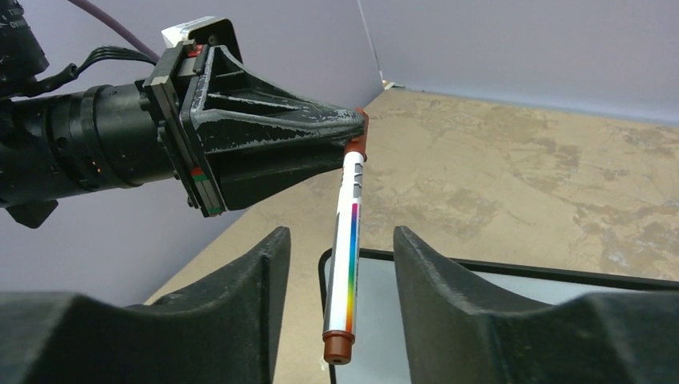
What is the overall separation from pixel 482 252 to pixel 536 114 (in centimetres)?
29.1

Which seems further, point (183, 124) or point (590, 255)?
point (590, 255)

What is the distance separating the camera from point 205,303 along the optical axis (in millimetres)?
69

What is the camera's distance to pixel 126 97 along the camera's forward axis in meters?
0.187

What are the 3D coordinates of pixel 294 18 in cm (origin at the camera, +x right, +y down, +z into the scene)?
(-8.4, -32.1, 65.2)

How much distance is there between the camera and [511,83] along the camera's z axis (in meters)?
0.612

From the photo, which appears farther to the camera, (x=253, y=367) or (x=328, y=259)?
(x=328, y=259)

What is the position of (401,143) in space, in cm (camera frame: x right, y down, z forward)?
(11.4, -9.0, 64.5)

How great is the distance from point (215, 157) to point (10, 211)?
13.5cm

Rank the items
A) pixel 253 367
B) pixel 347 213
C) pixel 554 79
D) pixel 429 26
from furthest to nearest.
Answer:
pixel 429 26 → pixel 554 79 → pixel 347 213 → pixel 253 367

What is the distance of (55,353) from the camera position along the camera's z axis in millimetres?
33

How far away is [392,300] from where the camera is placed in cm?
24.0

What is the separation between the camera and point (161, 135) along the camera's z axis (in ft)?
0.534

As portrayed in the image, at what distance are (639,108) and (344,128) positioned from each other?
546 mm

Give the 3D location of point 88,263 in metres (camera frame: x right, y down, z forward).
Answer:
(-0.390, 0.112, 0.542)

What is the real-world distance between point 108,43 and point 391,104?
1.680 ft

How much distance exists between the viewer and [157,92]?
0.510 feet

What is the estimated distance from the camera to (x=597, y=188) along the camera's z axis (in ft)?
1.414

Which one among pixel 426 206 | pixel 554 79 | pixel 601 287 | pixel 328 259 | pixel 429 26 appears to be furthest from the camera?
pixel 429 26

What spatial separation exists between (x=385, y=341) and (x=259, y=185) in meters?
0.148

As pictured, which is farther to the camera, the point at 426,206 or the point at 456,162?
the point at 456,162

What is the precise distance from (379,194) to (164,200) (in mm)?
361

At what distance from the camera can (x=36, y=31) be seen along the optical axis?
1.415ft
